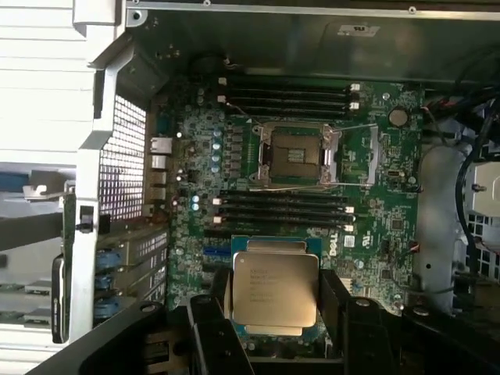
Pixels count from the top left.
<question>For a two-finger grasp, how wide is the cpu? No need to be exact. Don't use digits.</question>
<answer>thirty-nine millimetres</answer>
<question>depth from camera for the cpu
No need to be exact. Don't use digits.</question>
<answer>one hundred forty-one millimetres</answer>
